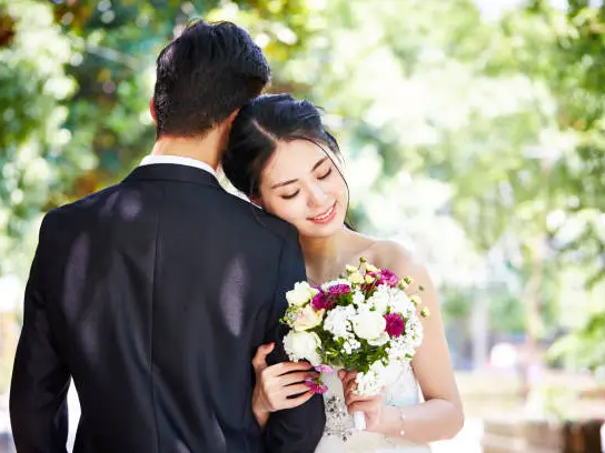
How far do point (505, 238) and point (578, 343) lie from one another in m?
5.24

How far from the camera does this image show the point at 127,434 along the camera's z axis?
101 inches

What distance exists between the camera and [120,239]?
258 centimetres

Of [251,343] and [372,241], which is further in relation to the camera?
[372,241]

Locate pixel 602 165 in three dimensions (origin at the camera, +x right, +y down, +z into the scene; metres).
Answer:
(2.56, -0.52, 8.26)

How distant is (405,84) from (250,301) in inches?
424

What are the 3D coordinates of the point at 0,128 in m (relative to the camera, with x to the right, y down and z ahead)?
(-2.39, -0.78, 7.72)

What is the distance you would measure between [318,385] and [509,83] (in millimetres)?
10737

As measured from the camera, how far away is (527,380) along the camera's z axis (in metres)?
16.1

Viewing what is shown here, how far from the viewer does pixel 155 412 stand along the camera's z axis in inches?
100

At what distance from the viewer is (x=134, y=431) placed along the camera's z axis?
257cm

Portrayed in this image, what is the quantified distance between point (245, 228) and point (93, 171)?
10.5 meters

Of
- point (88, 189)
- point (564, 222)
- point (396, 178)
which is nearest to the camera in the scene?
point (564, 222)

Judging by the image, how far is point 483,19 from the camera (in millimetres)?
12817

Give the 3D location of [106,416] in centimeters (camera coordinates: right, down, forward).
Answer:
(-53, 51, 261)

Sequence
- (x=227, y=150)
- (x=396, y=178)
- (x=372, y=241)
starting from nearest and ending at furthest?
(x=227, y=150), (x=372, y=241), (x=396, y=178)

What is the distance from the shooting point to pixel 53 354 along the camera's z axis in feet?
9.01

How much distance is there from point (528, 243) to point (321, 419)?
1171 centimetres

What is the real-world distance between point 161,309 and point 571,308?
388 inches

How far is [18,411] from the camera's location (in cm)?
282

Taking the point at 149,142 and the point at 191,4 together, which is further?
the point at 149,142

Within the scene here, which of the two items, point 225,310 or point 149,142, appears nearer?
point 225,310

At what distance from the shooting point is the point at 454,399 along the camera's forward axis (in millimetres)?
3424
